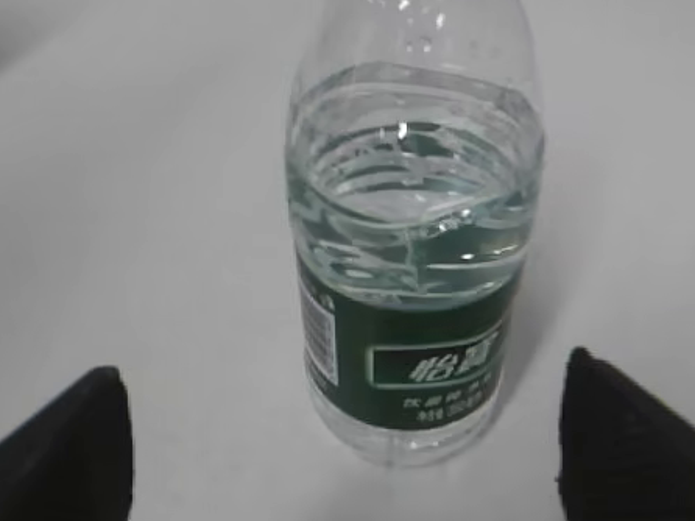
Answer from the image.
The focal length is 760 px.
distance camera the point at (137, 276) I'd say 29.6 centimetres.
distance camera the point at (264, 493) I'd say 23.2 centimetres.
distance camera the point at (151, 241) I'd say 30.9 centimetres.
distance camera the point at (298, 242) I'd say 18.7 centimetres.
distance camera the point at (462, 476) I'd say 23.4 centimetres.
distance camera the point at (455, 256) I'd say 16.7 centimetres.
